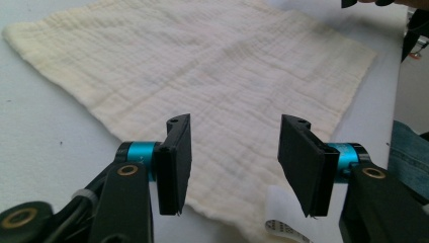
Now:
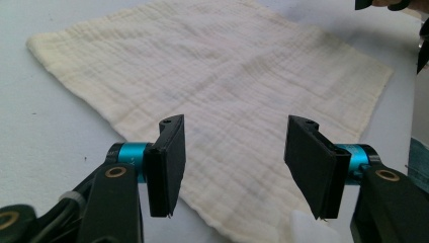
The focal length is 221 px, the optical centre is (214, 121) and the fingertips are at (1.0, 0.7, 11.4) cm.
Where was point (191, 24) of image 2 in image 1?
[174, 13]
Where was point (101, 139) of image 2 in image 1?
[78, 123]
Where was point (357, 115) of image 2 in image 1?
[340, 96]
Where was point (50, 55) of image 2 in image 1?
[27, 44]
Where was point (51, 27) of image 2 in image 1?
[28, 18]
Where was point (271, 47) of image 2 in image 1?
[254, 32]
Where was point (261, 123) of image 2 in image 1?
[242, 105]
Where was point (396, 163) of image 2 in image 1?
[378, 142]
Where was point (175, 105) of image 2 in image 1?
[154, 90]
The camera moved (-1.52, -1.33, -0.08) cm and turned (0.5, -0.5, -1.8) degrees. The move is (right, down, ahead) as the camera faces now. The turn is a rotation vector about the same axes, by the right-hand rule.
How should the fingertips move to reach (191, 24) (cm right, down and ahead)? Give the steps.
In image 1: (174, 13)
Lens distortion: small, but the shift is too small to rely on once the turn is undone
Depth: about 27.7 cm
Right of the camera = (x - centre x) * depth / focal length = (191 - 214) * 27.7 / 221 = -2.9 cm
Down from the camera = (y - centre y) * depth / focal length = (24 - 121) * 27.7 / 221 = -12.2 cm
From the fingertips = (right, down, depth) - fingertips = (-2.9, -12.2, 27.7) - (1.0, 0.7, 11.4) = (-3.9, -12.9, 16.3) cm
Is that point where the fingertips would close? no
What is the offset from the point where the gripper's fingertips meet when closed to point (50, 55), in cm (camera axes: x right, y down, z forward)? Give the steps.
In image 1: (27, 44)
Lens distortion: small
Corrected for the turn = (27, 44) rotated by (-0.5, 0.5, 1.8) degrees = (33, 41)
Parallax in x = 33 - 50 = -17 px
Pixels from centre = 33 - 214 = -181 px
Depth = (focal length * move right - pixels from centre * move ahead) / parallax = (221 * (-1.52) - (-181) * (-0.08)) / (-17) = (-335.92 - 14.48) / (-17) = -350.4 / (-17) = 20.6 cm
Right of the camera: about -15.5 cm
Down from the camera: about -6.2 cm
From the fingertips = (right, down, depth) - fingertips = (-15.5, -6.2, 20.6) - (1.0, 0.7, 11.4) = (-16.5, -6.9, 9.2) cm
Is that point where the fingertips would close? no
